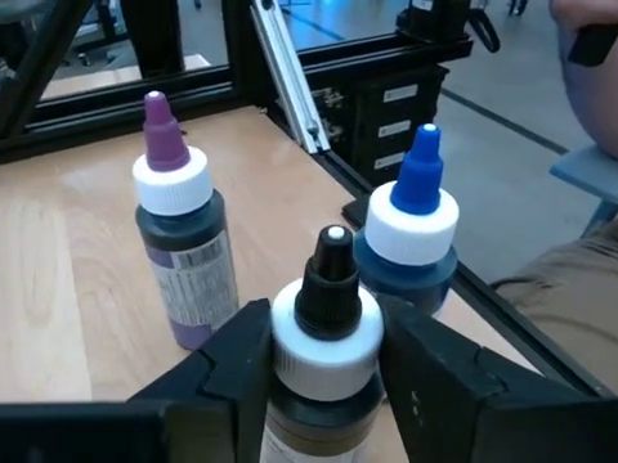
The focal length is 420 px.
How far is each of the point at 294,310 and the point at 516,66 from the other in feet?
10.56

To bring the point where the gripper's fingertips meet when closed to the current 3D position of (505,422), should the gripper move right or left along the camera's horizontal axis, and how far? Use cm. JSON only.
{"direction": "right", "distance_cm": 2.3}

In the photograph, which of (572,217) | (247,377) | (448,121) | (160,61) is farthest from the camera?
(448,121)

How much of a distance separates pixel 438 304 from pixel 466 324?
3.13 inches

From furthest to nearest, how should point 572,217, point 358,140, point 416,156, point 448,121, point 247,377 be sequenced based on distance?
1. point 448,121
2. point 572,217
3. point 358,140
4. point 416,156
5. point 247,377

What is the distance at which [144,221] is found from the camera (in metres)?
0.15

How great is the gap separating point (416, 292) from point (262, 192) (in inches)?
7.21

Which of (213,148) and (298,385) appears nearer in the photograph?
(298,385)

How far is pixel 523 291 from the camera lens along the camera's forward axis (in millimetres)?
539

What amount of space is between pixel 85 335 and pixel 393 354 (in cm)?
17.3

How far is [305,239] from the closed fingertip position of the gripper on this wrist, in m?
0.15

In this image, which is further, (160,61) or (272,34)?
(160,61)

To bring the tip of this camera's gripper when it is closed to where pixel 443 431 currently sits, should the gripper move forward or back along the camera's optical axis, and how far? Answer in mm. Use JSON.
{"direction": "back", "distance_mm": 38}

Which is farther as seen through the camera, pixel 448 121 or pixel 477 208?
pixel 448 121

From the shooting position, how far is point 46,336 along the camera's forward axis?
20.1cm

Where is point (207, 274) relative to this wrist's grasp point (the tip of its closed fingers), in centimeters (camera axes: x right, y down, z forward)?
(-4.3, -0.3, 5.5)

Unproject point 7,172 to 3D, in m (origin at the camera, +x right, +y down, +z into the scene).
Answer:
(-0.242, -0.047, 0.317)

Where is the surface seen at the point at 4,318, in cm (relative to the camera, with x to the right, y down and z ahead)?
(-16.2, 4.6, 20.9)

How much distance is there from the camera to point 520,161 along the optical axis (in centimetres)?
192.1

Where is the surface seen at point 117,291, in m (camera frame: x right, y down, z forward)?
(-0.107, 0.033, 0.225)

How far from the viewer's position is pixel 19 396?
0.18 meters

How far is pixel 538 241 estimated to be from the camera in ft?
4.97

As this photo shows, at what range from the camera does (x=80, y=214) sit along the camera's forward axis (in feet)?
0.91

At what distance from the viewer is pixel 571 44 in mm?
413

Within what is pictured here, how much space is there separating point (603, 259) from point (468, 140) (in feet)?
5.46

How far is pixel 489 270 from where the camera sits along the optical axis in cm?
140.5

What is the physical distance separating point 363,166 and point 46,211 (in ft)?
1.15
